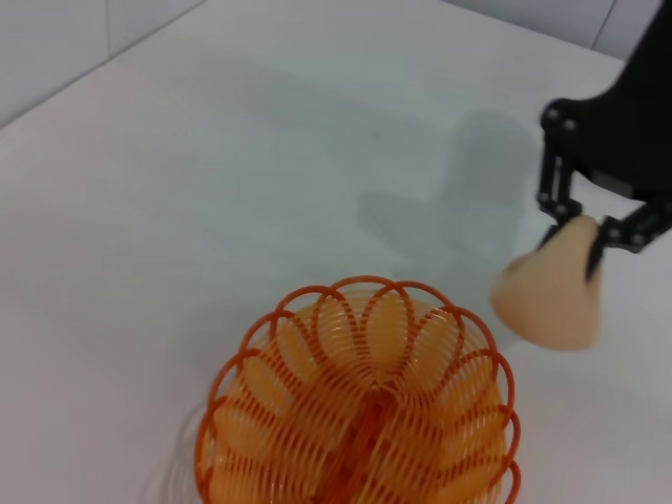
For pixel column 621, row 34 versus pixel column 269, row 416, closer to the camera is pixel column 269, row 416.
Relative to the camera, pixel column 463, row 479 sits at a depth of 30 centimeters.
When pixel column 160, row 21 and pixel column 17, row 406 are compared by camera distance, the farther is pixel column 160, row 21.
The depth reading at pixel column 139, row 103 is 50 centimeters.
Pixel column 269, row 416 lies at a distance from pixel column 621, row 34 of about 65 centimeters.
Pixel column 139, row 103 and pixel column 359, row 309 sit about 27 centimeters from each other.
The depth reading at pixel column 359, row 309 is 36 centimeters.
